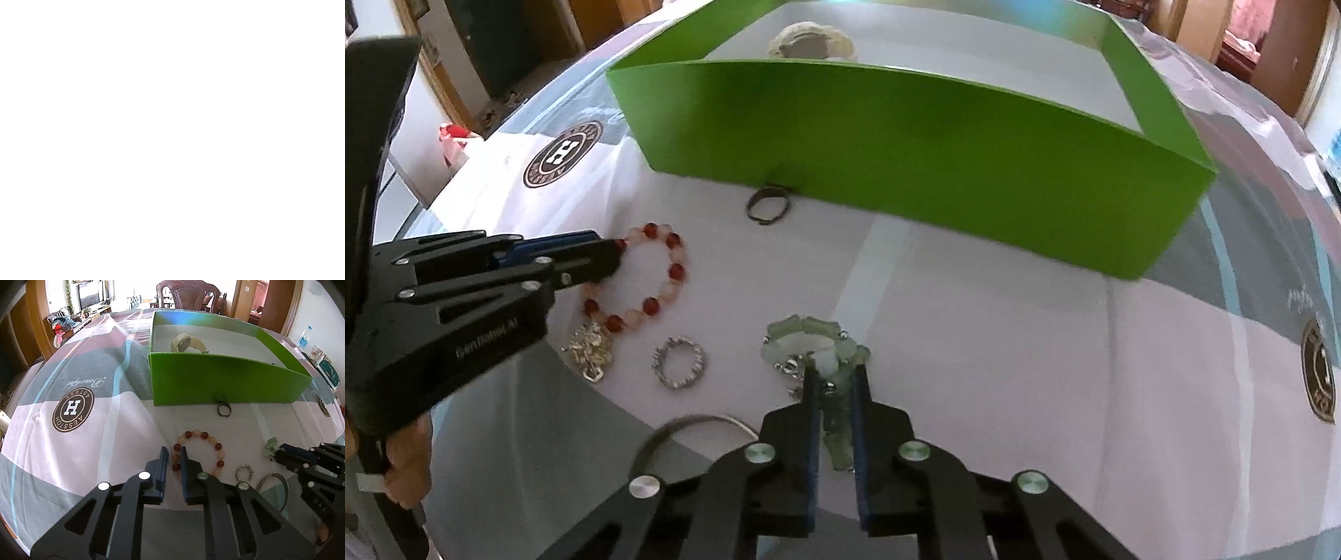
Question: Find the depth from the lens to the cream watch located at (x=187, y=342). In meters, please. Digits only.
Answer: 0.212

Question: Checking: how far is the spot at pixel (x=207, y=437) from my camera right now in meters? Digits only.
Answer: 0.143

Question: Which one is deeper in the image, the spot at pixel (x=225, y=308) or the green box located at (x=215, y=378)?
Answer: spot at pixel (x=225, y=308)

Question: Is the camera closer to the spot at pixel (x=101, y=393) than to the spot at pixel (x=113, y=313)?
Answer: yes

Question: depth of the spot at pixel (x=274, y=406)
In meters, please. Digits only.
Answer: 0.178

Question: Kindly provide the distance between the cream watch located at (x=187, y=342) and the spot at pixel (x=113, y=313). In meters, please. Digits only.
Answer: 0.587

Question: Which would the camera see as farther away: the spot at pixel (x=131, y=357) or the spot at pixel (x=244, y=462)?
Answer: spot at pixel (x=131, y=357)

